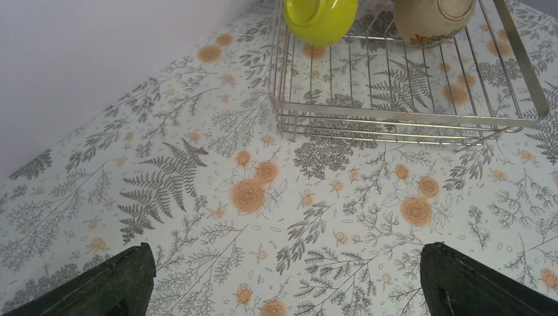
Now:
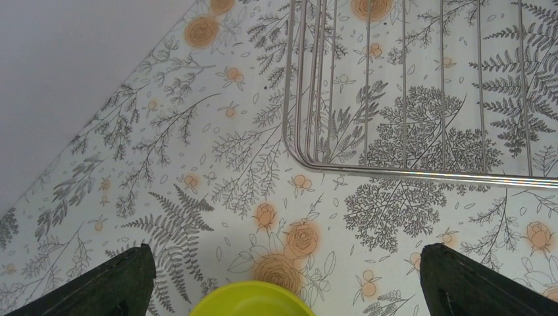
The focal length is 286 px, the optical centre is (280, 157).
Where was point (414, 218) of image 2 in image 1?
[335, 161]
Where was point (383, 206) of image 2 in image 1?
[317, 154]
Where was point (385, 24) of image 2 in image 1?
[322, 61]
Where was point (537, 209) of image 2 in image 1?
[401, 158]
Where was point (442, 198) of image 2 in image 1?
[351, 151]
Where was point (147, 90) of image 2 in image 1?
[168, 82]
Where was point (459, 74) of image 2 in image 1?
[361, 89]
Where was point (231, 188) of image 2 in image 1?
[221, 141]
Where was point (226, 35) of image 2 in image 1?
[225, 57]
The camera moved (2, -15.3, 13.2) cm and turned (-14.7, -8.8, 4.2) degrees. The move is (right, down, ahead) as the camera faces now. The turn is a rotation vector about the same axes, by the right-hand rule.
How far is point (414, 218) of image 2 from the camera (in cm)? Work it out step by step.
Same point in image 1: (335, 161)
Lens distortion: small
Corrected for the turn = (335, 161) rotated by (14.7, 8.8, -4.2) degrees = (383, 79)
Disparity in y = 79 - 218 = -139 px
Pixels from centre = 79 - 157 = -78 px
Depth = (focal length * move down - pixels from centre * move ahead) / disparity = (286 * (-15.3) - (-78) * 13.2) / (-139) = (-4375.8 - (-1029.6)) / (-139) = -3346.2 / (-139) = 24.1 cm
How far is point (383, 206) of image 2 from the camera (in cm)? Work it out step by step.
Same point in image 1: (317, 154)
Lens distortion: small
Corrected for the turn = (317, 154) rotated by (14.7, 8.8, -4.2) degrees = (362, 73)
Disparity in y = 73 - 206 = -133 px
Pixels from centre = 73 - 157 = -84 px
Depth = (focal length * move down - pixels from centre * move ahead) / disparity = (286 * (-15.3) - (-84) * 13.2) / (-133) = (-4375.8 - (-1108.8)) / (-133) = -3267 / (-133) = 24.6 cm
